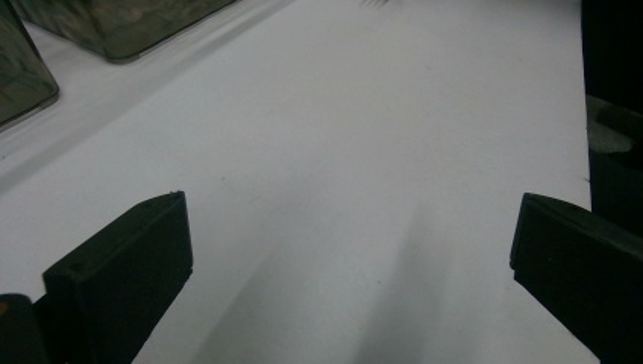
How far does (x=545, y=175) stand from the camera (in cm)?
18.2

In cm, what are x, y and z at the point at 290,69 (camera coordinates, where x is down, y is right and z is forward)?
(-7.2, -2.0, 21.1)

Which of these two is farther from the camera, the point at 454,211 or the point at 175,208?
the point at 454,211

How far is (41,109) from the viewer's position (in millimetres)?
162

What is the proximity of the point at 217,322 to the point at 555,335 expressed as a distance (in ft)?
0.423

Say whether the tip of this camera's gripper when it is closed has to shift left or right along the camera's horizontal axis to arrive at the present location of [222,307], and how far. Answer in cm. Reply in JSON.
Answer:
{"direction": "left", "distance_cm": 4.5}

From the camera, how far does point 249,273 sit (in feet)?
0.415

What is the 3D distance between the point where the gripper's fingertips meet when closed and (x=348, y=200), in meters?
0.040

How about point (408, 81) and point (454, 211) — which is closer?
point (454, 211)

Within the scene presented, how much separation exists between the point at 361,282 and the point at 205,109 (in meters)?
0.121

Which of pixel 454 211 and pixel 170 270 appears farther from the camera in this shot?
pixel 454 211

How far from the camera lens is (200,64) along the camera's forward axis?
201 mm

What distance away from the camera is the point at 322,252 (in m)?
0.136

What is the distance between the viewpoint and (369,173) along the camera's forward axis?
0.166 metres

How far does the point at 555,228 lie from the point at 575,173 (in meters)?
0.147

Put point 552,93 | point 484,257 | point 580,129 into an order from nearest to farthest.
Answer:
point 484,257
point 580,129
point 552,93

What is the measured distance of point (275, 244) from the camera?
13.5 cm

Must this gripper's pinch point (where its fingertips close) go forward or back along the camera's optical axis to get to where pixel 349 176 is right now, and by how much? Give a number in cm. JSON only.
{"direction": "forward", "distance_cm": 4.9}

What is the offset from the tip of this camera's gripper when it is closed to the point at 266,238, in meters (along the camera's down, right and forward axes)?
(0.016, -0.033, 0.023)

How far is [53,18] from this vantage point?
18.7 cm

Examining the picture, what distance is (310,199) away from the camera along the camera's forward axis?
0.497ft

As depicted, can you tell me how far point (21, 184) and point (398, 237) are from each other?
0.161 meters

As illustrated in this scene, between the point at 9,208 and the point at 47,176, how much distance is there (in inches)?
0.70

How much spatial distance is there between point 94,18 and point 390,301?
0.200 metres

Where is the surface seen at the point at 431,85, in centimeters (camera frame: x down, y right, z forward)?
(-6.5, 7.3, 22.0)

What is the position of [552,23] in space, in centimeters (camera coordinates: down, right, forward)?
(-15.0, 21.8, 30.8)

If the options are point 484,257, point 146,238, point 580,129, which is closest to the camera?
point 146,238
